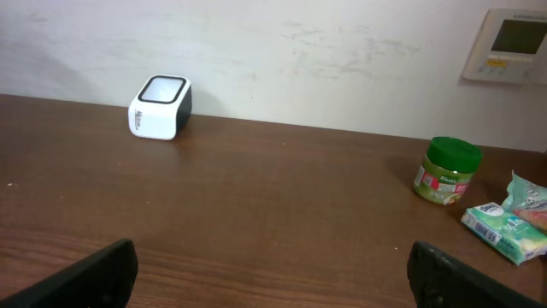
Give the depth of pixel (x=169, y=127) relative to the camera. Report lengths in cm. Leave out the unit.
50.4

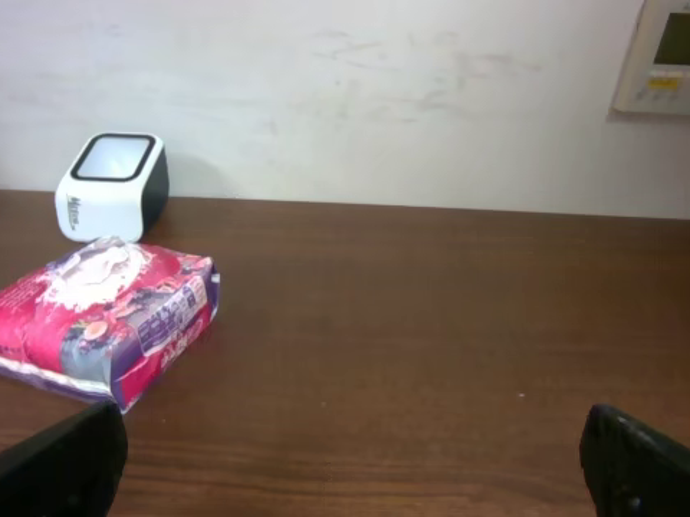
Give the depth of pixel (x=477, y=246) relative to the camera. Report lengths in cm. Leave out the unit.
54.3

